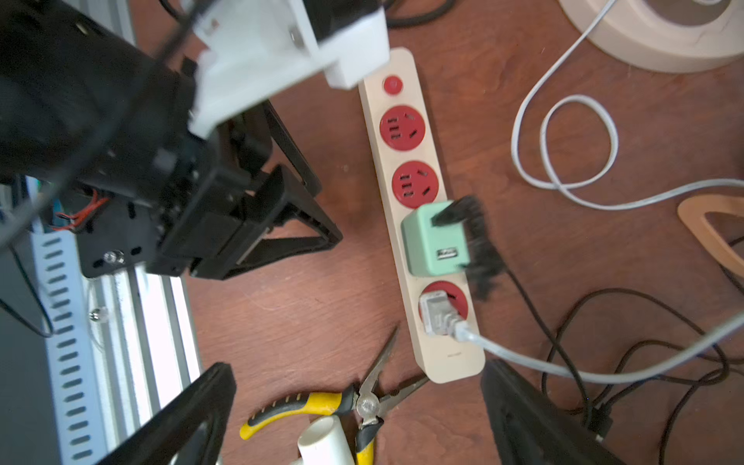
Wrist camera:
To reach the power strip, how far do I go left or right, up or down, forward or back (mm)?
31 mm right, then 54 mm up, then 149 mm forward
To reach the green adapter, how far do I go left or right, up or down, forward or back (mm)?
47 mm right, then 2 mm up, then 76 mm forward
To reach the red switch at column 391, row 84, how far do I go left or right, up or down, forward or back (mm)?
23 mm right, then 91 mm up, then 173 mm forward
